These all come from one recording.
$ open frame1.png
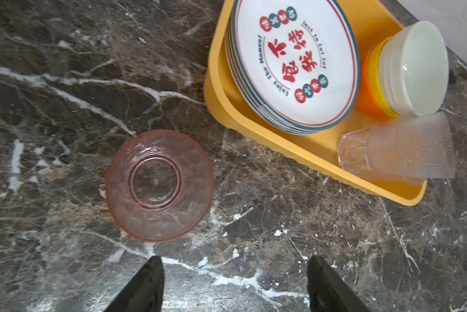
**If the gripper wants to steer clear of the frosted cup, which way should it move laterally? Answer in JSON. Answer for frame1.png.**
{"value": "left"}

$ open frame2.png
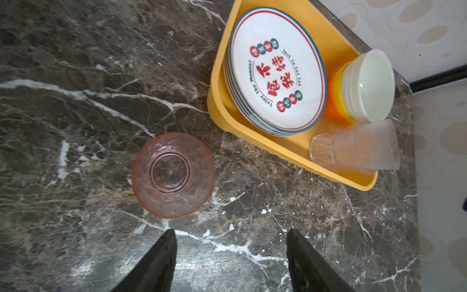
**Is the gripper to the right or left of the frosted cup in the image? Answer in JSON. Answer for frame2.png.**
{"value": "left"}

